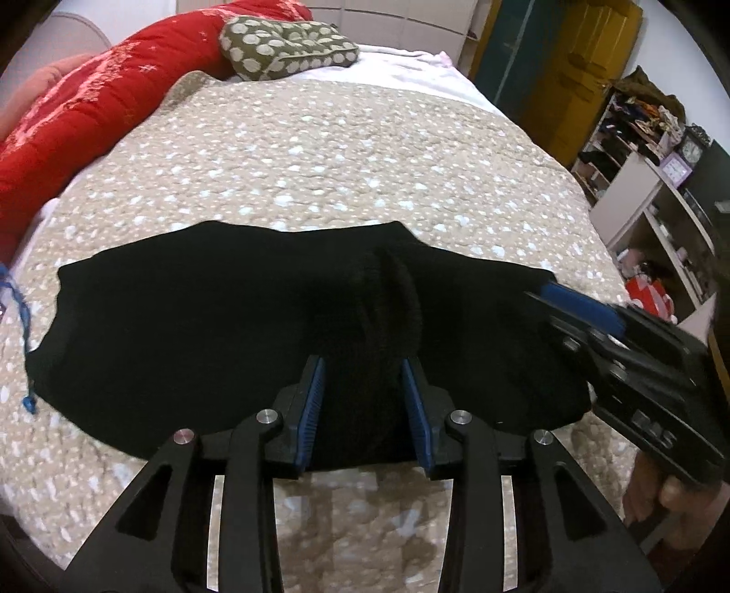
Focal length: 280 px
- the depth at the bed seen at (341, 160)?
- Approximately 28.1 centimetres.
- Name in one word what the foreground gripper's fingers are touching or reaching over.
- Cloth
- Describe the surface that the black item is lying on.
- It is lying on a bed with a beige cover patterned with white spots.
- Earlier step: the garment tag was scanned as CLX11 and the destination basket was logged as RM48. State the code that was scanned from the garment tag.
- The garment tag was scanned as CLX11.
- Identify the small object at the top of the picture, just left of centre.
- Green pillow with pale spots
